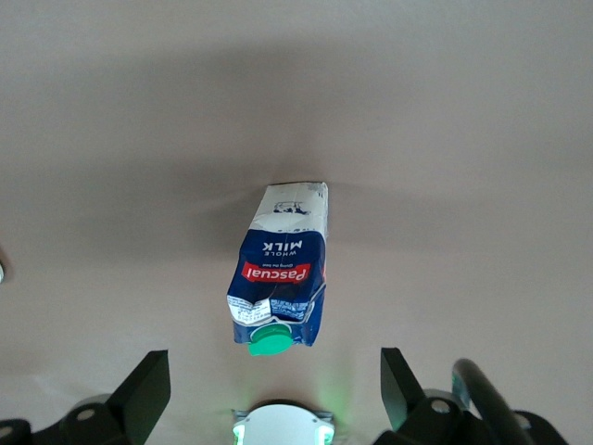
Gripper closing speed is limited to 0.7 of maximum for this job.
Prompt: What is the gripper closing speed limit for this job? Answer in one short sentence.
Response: The gripper closing speed is limited to 0.7 of maximum.

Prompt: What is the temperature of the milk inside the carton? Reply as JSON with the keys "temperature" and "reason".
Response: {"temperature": null, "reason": "The temperature can't be told from a photo."}

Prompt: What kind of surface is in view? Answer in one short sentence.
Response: It is a plain, smooth, light grey surface.

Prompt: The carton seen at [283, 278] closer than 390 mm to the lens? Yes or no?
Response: Yes.

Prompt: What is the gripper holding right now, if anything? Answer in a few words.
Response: Nothing, it's empty.

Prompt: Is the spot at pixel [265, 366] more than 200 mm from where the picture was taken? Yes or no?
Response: Yes.

